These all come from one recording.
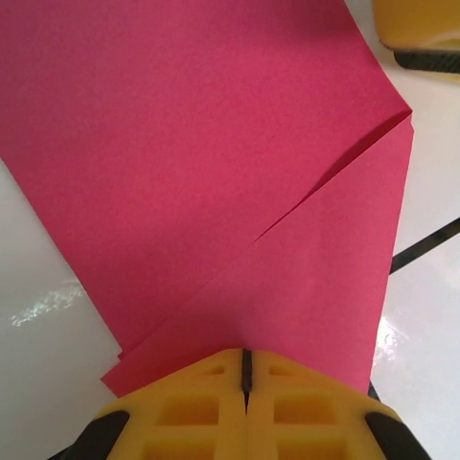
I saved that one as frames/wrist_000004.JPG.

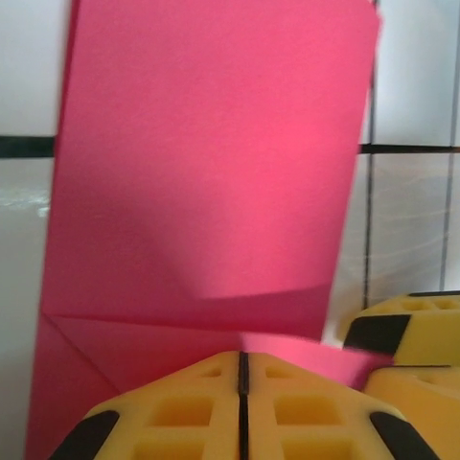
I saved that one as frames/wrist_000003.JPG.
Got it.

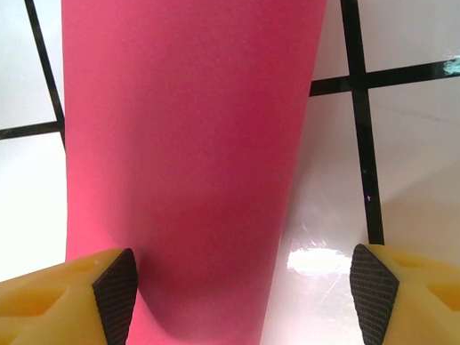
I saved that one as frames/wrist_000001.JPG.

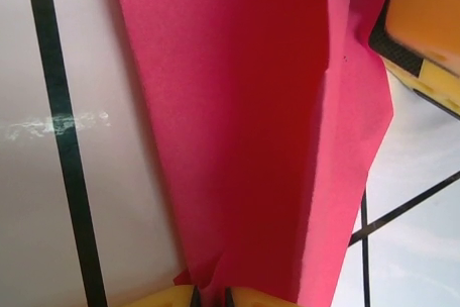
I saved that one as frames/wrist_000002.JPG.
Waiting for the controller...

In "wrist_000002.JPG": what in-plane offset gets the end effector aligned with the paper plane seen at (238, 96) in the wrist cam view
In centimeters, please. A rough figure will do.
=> right: 1, then up: 4
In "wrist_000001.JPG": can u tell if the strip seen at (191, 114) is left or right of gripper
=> left
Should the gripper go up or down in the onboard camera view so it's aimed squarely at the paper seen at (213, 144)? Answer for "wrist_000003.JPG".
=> up
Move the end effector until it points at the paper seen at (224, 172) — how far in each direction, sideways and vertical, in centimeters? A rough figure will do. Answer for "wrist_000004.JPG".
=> left: 1, then up: 4
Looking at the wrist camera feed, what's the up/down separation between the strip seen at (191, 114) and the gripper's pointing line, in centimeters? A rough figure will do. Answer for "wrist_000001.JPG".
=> up: 4
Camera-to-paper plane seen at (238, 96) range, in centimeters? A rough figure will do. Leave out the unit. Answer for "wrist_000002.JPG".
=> 10
